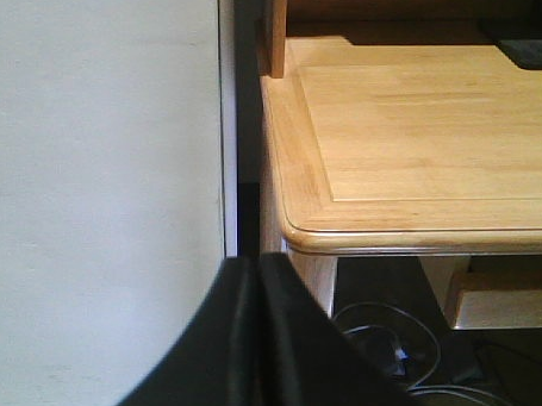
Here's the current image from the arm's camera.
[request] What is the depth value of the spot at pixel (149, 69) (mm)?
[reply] Roughly 670 millimetres
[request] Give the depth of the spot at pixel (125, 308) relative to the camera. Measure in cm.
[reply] Roughly 88.5 centimetres
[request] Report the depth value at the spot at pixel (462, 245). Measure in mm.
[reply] Roughly 461 millimetres
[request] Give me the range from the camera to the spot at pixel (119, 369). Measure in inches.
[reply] Roughly 37.8 inches
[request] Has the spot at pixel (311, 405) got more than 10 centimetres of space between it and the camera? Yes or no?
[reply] No
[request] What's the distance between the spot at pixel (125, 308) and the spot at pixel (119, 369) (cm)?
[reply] Roughly 13.2 centimetres
